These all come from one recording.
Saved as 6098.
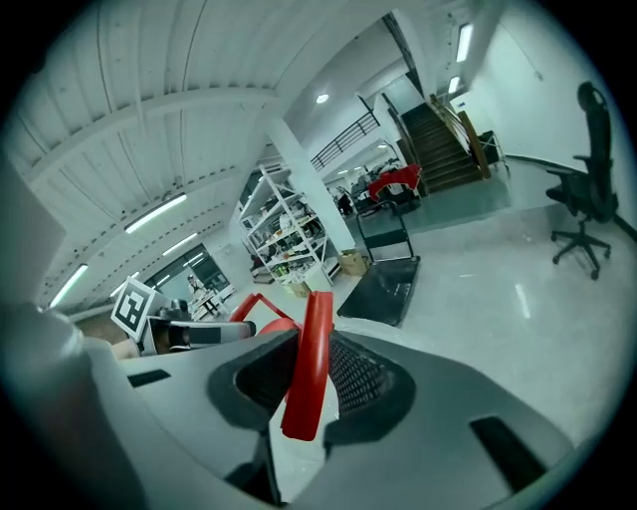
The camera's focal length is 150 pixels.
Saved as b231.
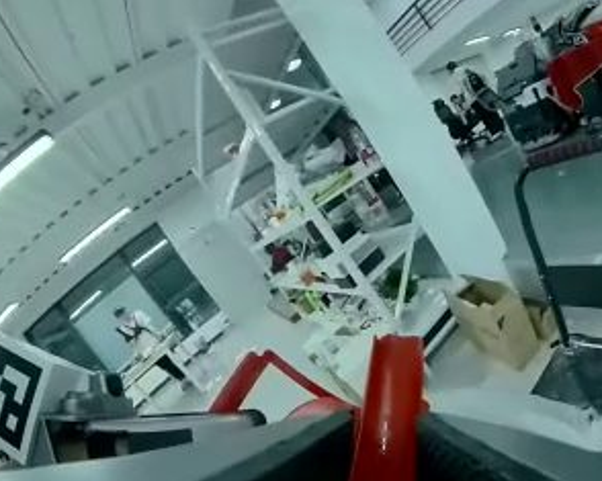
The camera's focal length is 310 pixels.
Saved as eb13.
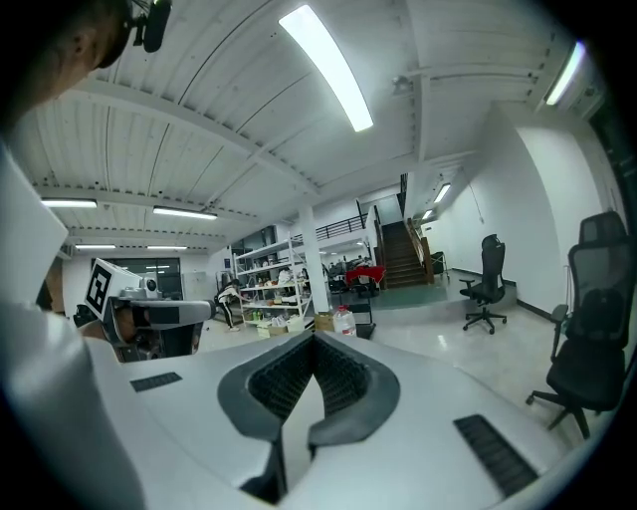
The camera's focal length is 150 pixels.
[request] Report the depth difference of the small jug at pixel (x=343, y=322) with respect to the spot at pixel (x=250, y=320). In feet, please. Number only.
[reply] -5.9
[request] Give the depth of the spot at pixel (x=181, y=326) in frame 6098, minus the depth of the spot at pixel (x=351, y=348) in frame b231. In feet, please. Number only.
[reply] -4.0
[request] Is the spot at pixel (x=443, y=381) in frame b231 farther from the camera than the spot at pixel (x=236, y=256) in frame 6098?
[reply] No
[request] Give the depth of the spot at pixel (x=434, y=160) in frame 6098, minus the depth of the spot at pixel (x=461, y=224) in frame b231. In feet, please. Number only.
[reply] 4.6
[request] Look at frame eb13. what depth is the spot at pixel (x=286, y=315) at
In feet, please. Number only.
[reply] 10.9
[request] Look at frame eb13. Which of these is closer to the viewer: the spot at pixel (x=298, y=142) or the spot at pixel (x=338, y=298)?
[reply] spot at pixel (x=298, y=142)
